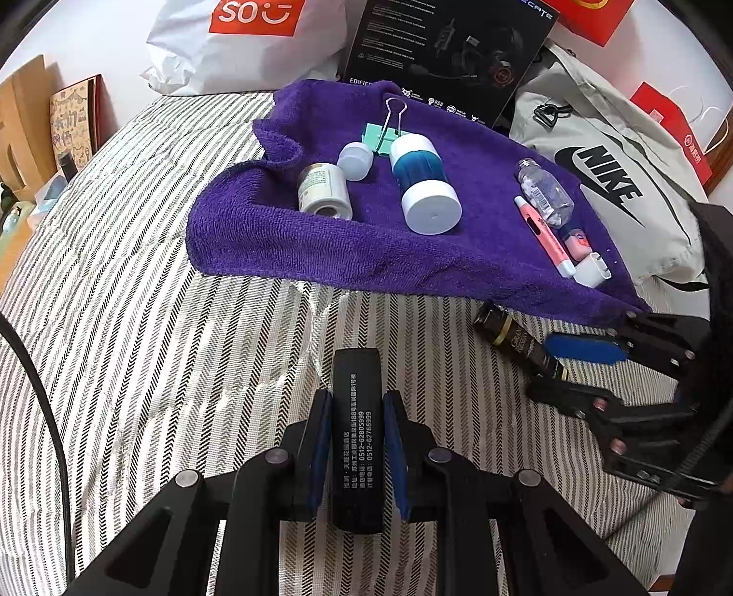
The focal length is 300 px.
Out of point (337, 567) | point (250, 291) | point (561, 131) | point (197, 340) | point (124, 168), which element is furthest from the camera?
point (561, 131)

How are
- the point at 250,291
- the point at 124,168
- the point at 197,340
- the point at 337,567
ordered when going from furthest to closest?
the point at 124,168 > the point at 250,291 > the point at 197,340 > the point at 337,567

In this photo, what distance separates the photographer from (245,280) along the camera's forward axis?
144mm

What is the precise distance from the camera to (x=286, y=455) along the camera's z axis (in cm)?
7.3

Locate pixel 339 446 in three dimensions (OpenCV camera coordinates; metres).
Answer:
(-0.010, 0.057, 0.104)

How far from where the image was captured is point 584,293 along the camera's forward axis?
16.2 centimetres

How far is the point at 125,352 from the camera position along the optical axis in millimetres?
107

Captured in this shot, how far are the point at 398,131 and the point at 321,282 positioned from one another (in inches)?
6.18

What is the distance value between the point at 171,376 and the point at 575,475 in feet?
0.79

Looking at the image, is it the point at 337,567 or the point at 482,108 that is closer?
the point at 337,567

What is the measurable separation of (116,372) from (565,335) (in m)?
0.26

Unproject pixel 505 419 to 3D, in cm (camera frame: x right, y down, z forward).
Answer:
(7.7, 6.5, 14.0)

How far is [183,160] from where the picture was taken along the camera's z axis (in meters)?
0.18

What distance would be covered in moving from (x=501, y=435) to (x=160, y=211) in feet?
0.80

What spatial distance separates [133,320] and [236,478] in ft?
0.35

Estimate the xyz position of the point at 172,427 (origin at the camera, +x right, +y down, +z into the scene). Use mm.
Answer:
(-83, 54, 97)

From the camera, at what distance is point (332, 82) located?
228mm

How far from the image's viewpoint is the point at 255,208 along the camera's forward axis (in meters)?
0.12

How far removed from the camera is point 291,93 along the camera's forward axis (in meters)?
0.20

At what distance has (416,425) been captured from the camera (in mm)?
91

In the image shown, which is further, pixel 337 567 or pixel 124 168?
pixel 124 168

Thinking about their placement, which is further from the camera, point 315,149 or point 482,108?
point 482,108

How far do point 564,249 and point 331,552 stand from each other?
302mm
